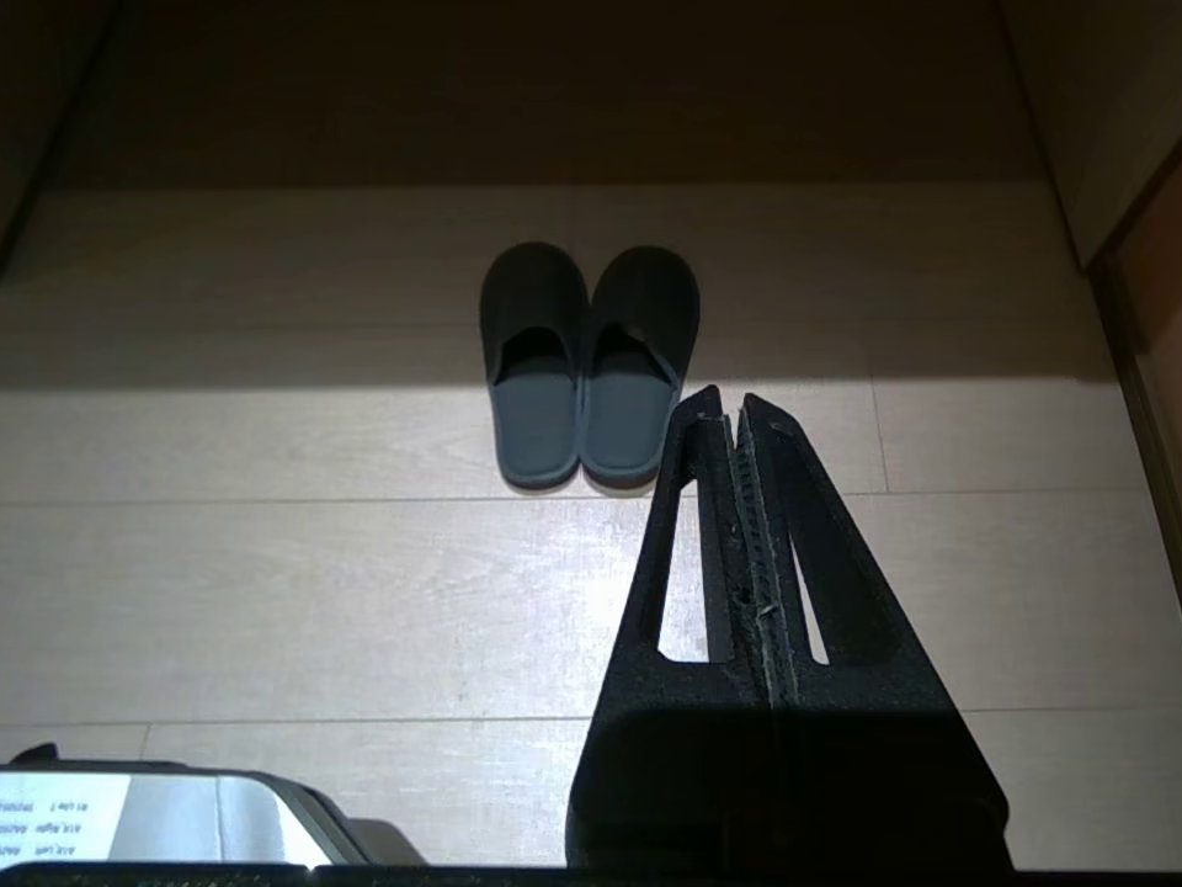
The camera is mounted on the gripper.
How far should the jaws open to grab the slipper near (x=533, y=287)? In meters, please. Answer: From the image, the width of the slipper near (x=533, y=287) is estimated at 0.092 meters.
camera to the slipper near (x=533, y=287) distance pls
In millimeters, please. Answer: Along the camera's viewing axis, the slipper near (x=533, y=287) is 780 millimeters out.
